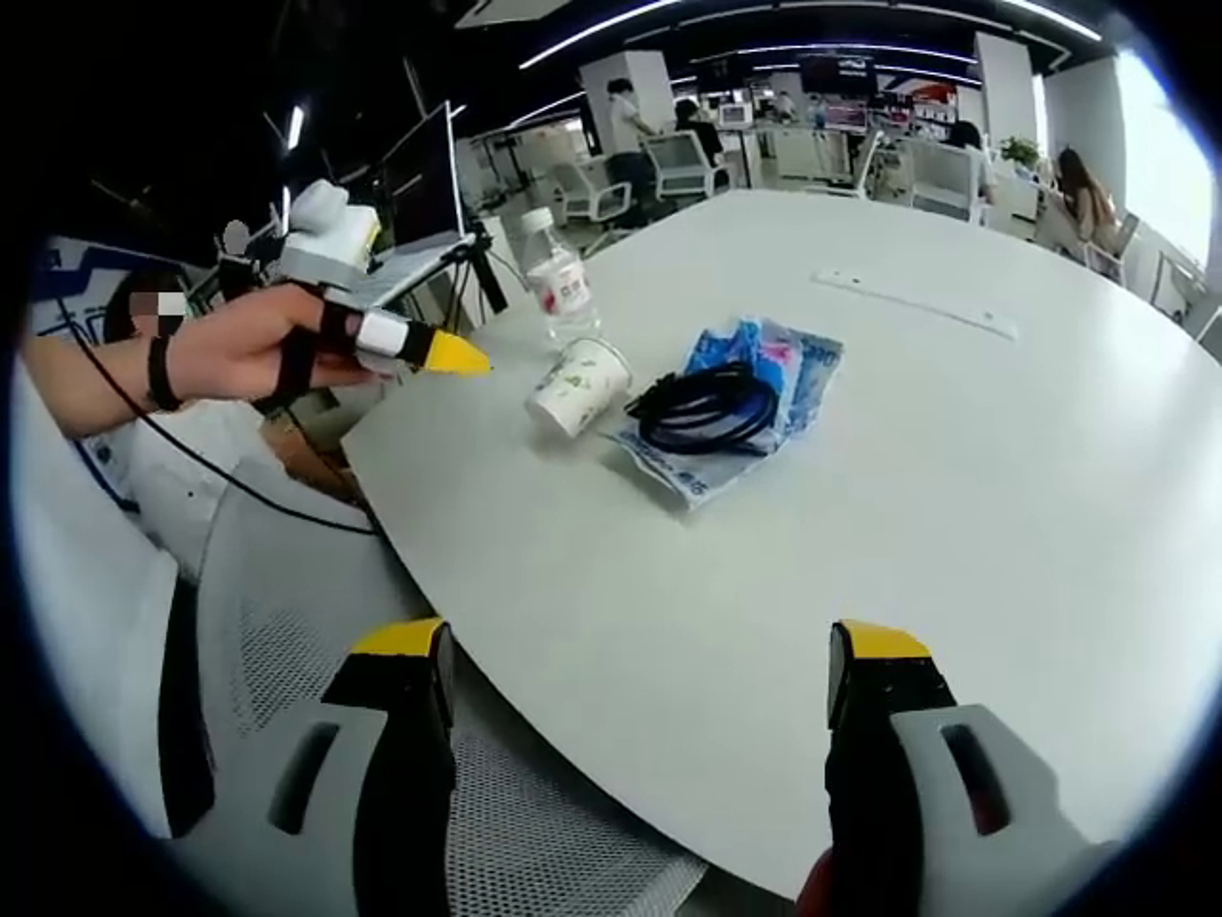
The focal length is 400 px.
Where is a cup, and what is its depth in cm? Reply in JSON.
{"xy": [579, 386], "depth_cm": 33.3}
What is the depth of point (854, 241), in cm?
56.5
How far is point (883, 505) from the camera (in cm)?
23.7
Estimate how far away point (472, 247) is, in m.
0.547
